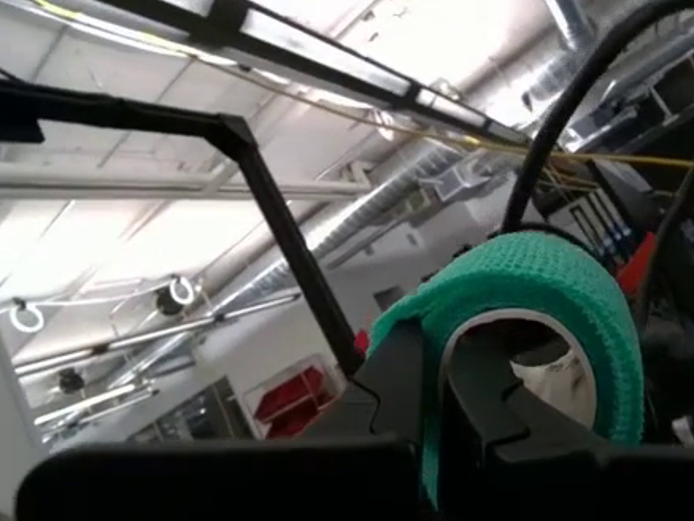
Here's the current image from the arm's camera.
1. does the camera sit more than 0.1 feet from the coil seen at [542, 291]
True or false?
true
2. the depth at pixel [48, 212], in feet? Use a full sentence.
Pixel [48, 212] sits 10.7 feet from the camera.
3. How much greater is the camera distance to pixel [204, 385] than to pixel [494, 280], in feet? Use a full sentence.
Depth-wise, pixel [204, 385] exceeds pixel [494, 280] by 16.9 feet.
